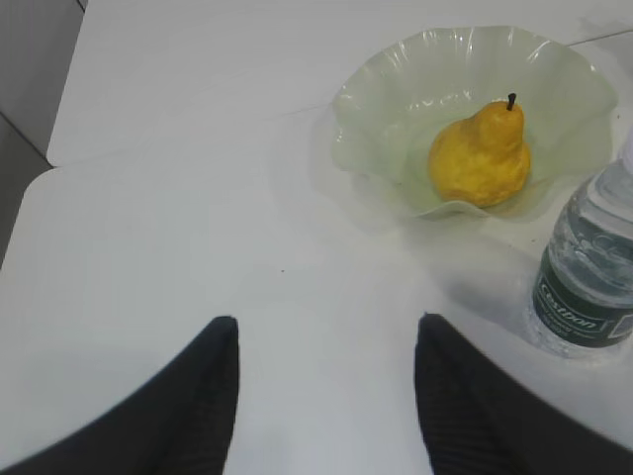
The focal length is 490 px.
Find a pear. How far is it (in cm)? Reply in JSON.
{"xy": [481, 159], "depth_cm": 34.7}
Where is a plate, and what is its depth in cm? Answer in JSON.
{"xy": [367, 108], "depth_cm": 43.9}
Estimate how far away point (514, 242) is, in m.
0.368
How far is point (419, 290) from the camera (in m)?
0.360
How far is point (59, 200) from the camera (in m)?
0.489
